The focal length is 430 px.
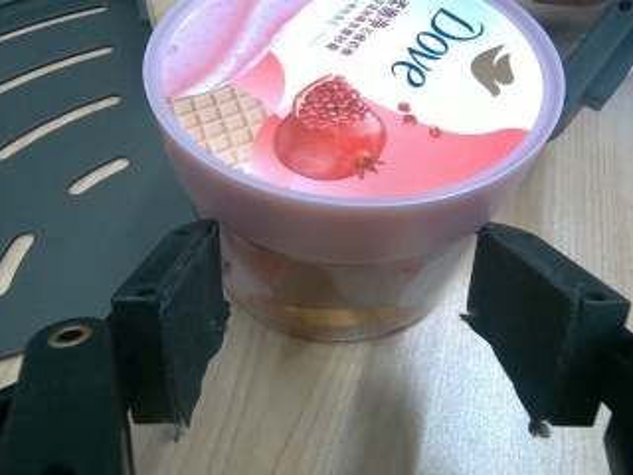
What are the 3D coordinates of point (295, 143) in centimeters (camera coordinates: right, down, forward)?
(-0.4, -1.7, 7.7)

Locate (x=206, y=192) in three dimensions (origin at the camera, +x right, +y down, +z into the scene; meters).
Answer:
(-0.021, -0.009, 0.082)

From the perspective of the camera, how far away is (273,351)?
13.1 centimetres

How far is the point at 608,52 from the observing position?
11.0 centimetres

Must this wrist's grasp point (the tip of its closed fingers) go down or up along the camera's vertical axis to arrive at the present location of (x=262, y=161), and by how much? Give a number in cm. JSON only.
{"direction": "up", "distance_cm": 2.1}

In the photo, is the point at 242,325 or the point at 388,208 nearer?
the point at 388,208

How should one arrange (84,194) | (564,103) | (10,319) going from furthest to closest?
(84,194) > (10,319) > (564,103)

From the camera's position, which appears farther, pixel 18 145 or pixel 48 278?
pixel 18 145

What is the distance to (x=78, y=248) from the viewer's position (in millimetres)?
148

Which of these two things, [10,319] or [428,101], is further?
[10,319]

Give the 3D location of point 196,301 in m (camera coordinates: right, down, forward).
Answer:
(-0.022, 0.012, 0.079)

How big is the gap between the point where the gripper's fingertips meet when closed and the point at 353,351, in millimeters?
33

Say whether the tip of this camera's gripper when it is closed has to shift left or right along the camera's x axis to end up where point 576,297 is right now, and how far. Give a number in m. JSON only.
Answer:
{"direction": "right", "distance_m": 0.033}

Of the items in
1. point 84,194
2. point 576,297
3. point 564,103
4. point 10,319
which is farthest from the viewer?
point 84,194

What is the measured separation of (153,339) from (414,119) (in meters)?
0.059

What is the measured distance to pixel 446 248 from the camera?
8.7cm

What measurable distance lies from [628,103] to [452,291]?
13.8 centimetres

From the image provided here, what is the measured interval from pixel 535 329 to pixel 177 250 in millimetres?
66

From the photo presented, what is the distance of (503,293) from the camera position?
0.272 ft

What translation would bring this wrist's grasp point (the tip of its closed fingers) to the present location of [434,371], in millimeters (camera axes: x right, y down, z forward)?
(28, 32, 15)

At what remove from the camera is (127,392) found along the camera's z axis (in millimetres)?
61

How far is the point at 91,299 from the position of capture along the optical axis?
13.7cm

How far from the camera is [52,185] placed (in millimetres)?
164

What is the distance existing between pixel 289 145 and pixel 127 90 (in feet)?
0.504

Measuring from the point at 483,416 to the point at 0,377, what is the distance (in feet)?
0.464

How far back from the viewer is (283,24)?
92 millimetres
